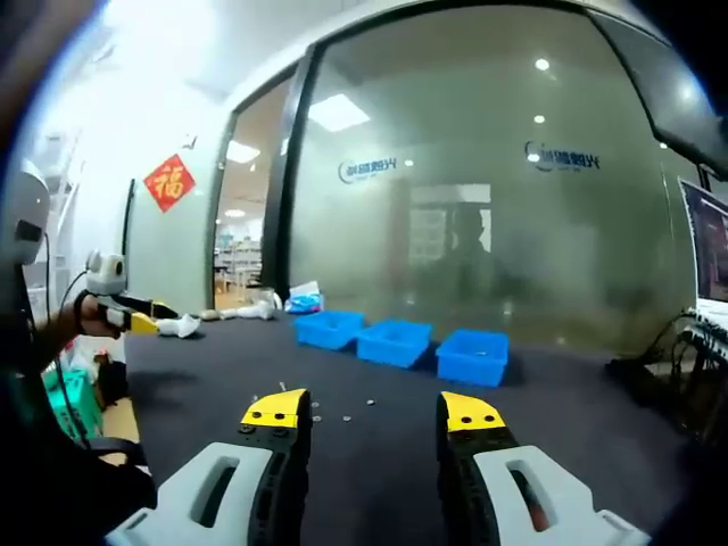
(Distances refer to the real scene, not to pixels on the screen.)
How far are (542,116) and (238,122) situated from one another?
208.7cm

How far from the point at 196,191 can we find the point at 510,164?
6.229 ft

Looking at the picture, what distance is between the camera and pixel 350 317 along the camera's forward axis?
64.4cm

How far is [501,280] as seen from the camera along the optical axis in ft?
1.92

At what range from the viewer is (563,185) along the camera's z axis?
1.524 feet

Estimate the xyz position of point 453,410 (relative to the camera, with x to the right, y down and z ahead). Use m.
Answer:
(0.030, 0.051, 0.082)

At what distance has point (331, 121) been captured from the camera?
34.17 inches

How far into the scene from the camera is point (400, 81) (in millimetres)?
684

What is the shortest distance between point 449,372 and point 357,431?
0.645 feet

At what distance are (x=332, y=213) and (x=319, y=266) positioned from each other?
214 mm

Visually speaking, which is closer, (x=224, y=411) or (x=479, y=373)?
(x=224, y=411)

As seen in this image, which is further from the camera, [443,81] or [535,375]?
[443,81]

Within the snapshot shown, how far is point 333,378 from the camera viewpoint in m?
0.37

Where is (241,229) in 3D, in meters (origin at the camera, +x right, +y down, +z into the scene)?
(-0.927, -0.355, 1.456)

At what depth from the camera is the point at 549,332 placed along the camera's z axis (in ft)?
1.69

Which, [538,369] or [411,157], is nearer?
[538,369]

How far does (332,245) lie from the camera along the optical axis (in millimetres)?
879
